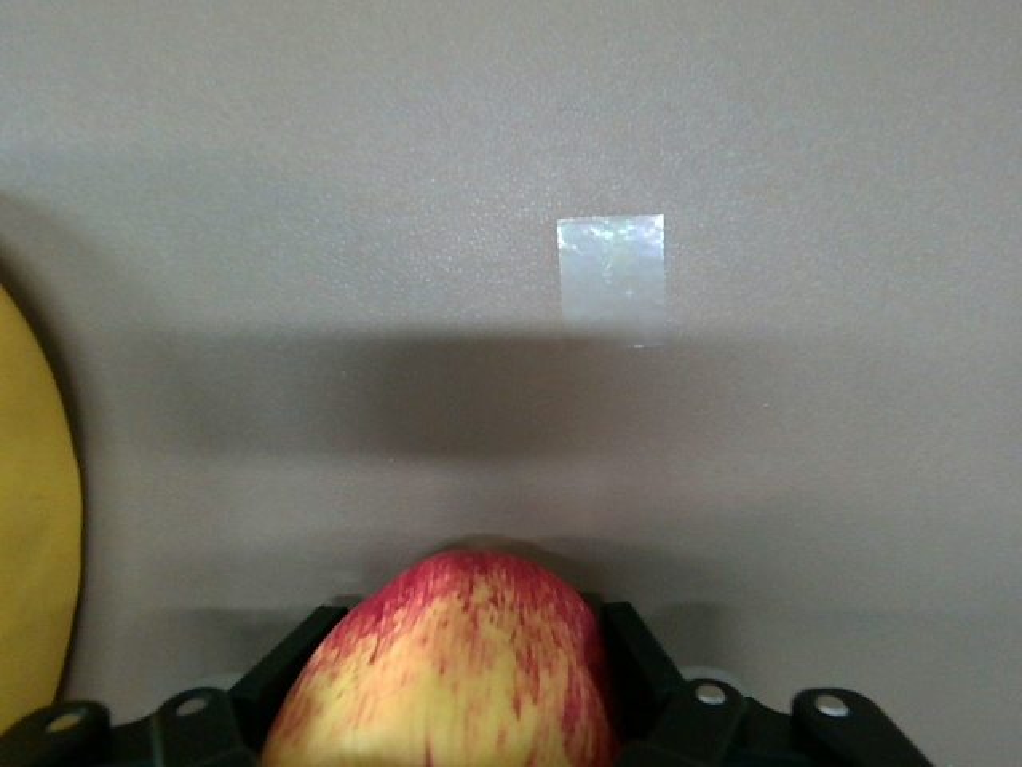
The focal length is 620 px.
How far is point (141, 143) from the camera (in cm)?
13.6
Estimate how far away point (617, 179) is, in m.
0.135
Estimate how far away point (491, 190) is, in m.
0.136
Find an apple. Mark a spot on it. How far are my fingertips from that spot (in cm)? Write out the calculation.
Where the fingertips would meet: at (477, 624), depth ≈ 16.4 cm
Apple: at (470, 663), depth ≈ 10.7 cm
Forward = object depth − fingertip depth = 10.7 − 16.4 = -5.7 cm
Right of the fingertips ≈ 0.2 cm
Down from the fingertips ≈ -1.5 cm
Straight-line distance = √(forward² + right² + down²) = √((-5.7)² + 0.2² + (-1.5)²) = 5.9 cm
